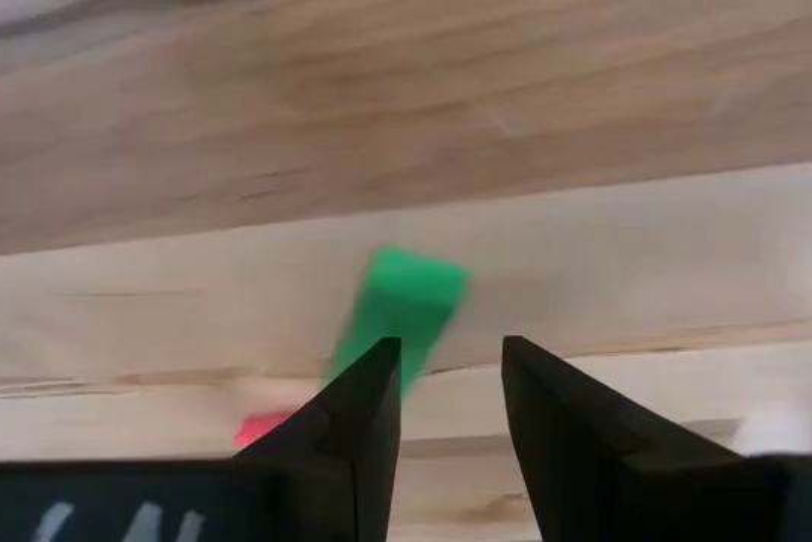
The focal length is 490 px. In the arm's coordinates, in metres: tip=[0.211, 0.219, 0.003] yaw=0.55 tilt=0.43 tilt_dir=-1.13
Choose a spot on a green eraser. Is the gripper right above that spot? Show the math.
Green eraser: at (402, 313)
Where the gripper would land: (457, 315)
Error right in the image ≈ -0.013 m
Error up in the image ≈ 0.000 m
Image right, in the arm's axes = (cos(yaw), sin(yaw)) = (cos(0.55), sin(0.55)) = (0.853, 0.523)
Image up, in the arm's axes = (-sin(yaw), cos(yaw)) = (-0.523, 0.853)
Move = error right × image right + error up × image up = -0.013 × (0.853, 0.523) + 0.000 × (-0.523, 0.853) = (-0.011, -0.007) m
New position = tip + move = (0.211, 0.219) + (-0.011, -0.007) = (0.200, 0.212) m
Length of the move = √((-0.011)² + (-0.007)²) = 0.013 m
Lined up (within 0.02 m)? 0.013 < 0.02, so yes
